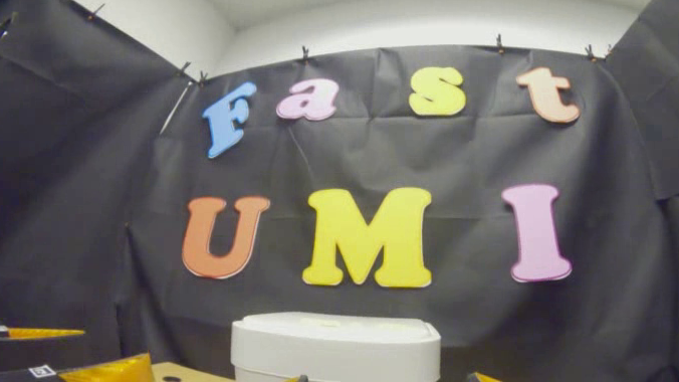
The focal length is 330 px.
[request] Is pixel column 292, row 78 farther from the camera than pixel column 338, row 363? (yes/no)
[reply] yes
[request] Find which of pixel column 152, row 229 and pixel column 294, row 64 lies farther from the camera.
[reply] Looks like pixel column 294, row 64.
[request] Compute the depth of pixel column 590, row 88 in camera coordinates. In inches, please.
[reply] I'd say 31.1 in.
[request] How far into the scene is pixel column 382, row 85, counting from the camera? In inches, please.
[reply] 42.2 in, roughly.
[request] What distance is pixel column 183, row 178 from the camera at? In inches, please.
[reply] I'd estimate 44.8 in.
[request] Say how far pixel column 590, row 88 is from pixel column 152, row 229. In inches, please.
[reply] Close to 64.3 in.
